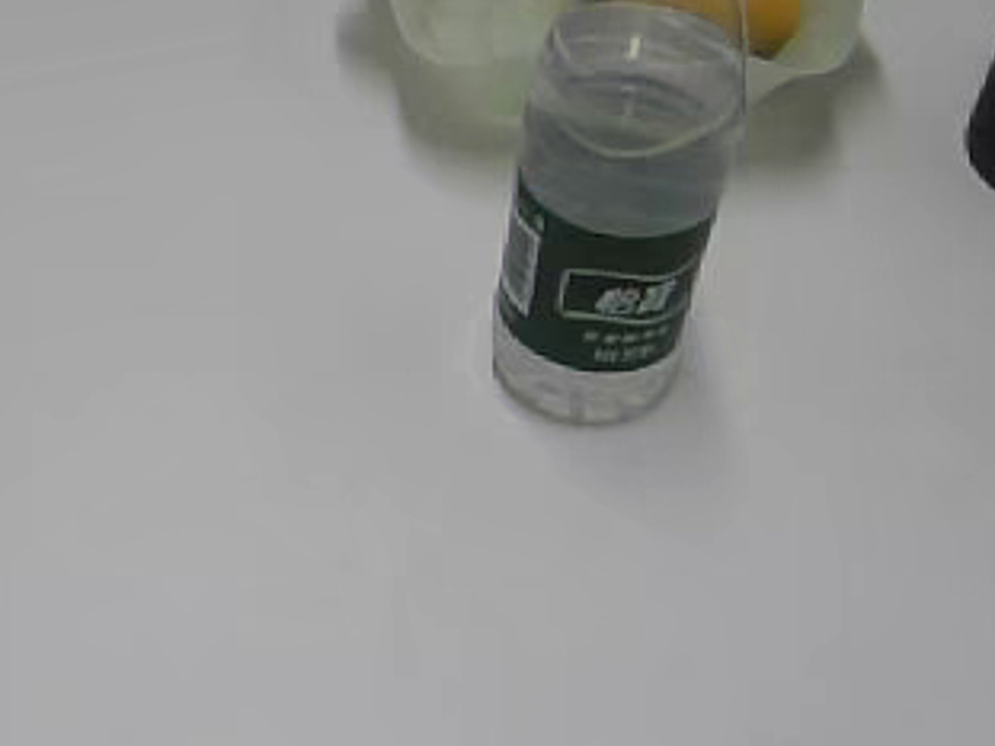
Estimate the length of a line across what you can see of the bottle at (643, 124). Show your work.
True span ≈ 5.6 cm
Endpoints: (529, 96), (734, 147)
Apparent span = √((734 − 529)² + (147 − 96)²) = 211 px
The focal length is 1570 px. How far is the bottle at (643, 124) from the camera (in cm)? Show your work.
Distance from the camera = focal length × true span / apparent span = 1570 × 5.6 / 211 = 41.7 cm
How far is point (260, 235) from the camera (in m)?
0.53
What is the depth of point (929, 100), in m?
0.61
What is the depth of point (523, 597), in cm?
43.5
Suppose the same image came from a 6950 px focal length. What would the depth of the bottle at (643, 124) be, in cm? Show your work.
Distance from the camera = focal length × true span / apparent span = 6950 × 5.6 / 211 = 184.5 cm
